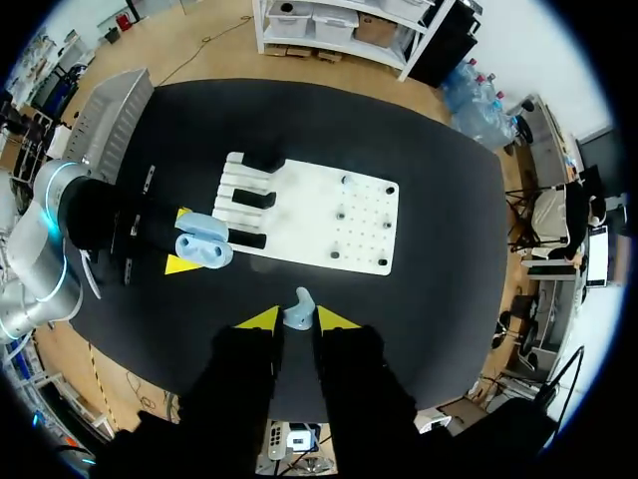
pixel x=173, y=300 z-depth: 29.5 centimetres.
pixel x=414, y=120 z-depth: 36.2 centimetres.
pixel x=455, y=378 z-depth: 31.5 centimetres.
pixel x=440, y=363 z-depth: 31.7 centimetres.
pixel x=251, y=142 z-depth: 33.1 centimetres.
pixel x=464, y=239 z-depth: 34.5 centimetres.
